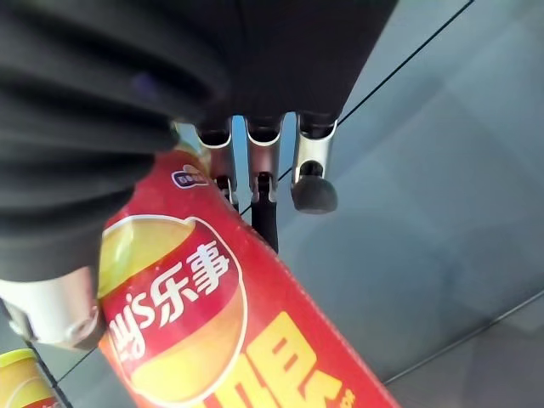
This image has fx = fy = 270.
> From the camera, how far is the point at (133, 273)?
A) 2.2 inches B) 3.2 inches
B
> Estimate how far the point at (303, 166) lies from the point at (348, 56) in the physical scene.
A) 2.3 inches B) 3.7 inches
A
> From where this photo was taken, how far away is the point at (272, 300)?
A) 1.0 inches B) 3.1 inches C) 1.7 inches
B
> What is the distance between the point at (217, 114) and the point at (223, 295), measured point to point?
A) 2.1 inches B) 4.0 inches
A
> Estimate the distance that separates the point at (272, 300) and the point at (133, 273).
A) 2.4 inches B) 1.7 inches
B
